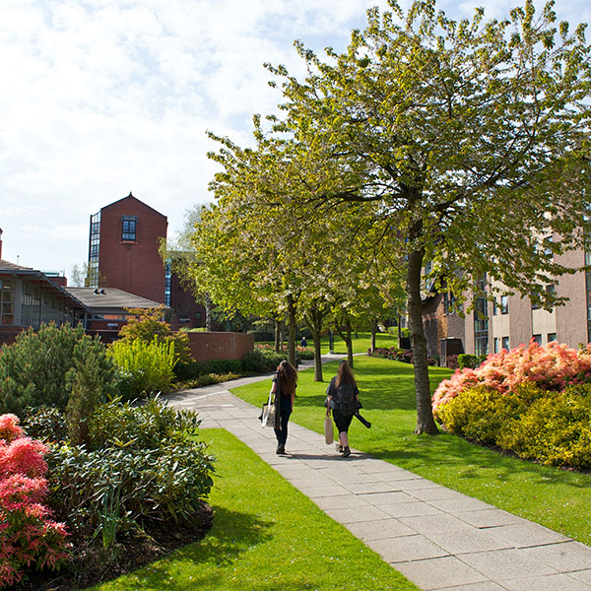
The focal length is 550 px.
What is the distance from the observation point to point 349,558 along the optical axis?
4.76 metres

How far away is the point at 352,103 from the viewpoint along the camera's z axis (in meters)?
10.4

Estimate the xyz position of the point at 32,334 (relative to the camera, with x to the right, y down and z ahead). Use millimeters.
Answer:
(-4493, 663, 9312)

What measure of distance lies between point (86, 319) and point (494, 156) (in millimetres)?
32557

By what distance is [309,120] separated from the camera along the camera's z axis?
35.4 ft

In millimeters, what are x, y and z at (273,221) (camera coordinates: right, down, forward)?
(-447, -1500, 11016)

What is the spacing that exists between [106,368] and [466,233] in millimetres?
6504

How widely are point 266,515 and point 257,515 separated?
3.8 inches

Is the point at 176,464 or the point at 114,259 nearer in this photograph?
the point at 176,464

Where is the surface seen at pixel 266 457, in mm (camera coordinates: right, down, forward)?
(-499, 2784, 9383)

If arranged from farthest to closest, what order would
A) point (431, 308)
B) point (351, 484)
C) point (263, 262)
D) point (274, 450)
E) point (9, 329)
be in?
point (431, 308) → point (9, 329) → point (263, 262) → point (274, 450) → point (351, 484)

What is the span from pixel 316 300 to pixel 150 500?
1757 centimetres

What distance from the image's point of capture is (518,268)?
10359 millimetres

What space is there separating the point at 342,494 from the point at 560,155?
704 centimetres

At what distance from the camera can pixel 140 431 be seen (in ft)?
20.9

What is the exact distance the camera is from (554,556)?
4.88 meters

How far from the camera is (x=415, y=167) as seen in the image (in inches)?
398

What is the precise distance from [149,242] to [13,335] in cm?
4622

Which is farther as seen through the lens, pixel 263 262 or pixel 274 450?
pixel 263 262

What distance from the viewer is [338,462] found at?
9.01 metres

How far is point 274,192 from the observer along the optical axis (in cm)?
1106

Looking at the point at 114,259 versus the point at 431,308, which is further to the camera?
the point at 114,259

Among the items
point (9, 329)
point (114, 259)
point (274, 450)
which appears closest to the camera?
point (274, 450)
